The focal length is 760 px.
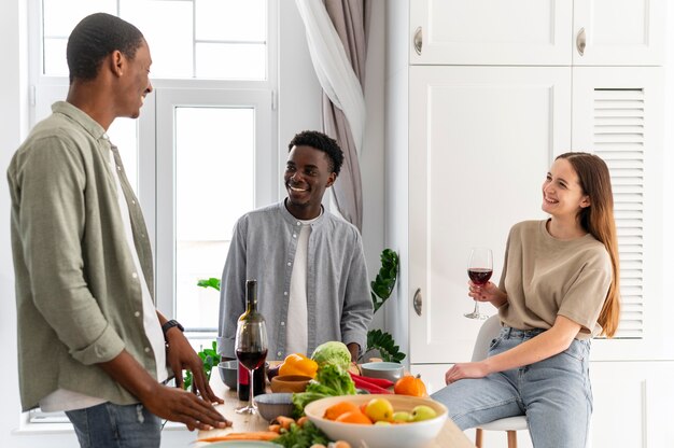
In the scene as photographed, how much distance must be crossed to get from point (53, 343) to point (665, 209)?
2.62 m

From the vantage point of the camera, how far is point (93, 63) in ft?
5.40

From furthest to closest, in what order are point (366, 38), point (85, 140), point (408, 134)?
point (366, 38), point (408, 134), point (85, 140)

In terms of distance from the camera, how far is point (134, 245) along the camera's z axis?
5.64 ft

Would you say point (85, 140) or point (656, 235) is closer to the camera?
point (85, 140)

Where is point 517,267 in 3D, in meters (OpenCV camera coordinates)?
(0.65, 0.16, 2.74)

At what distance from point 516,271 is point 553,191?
0.32m

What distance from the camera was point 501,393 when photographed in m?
2.61

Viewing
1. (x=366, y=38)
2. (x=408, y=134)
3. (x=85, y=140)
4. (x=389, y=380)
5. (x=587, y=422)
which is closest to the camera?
(x=85, y=140)

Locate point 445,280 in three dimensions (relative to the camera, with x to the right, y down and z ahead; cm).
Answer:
(44, 23, 312)

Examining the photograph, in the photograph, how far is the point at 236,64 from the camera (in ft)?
12.4

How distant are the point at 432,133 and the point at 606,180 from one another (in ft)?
2.44

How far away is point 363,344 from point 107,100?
4.86 ft

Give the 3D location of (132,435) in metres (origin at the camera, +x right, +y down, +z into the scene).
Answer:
(-0.43, 0.45, 1.61)

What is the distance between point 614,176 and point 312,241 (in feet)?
4.28

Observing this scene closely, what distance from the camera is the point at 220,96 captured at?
371 centimetres

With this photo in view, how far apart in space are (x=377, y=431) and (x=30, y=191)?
31.2 inches

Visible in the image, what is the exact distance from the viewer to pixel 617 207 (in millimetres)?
3143

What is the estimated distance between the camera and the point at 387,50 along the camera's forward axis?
3619 millimetres

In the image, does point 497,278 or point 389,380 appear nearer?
point 389,380

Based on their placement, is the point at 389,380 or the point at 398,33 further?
the point at 398,33

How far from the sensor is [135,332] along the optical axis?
5.32ft

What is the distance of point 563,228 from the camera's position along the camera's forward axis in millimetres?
2703
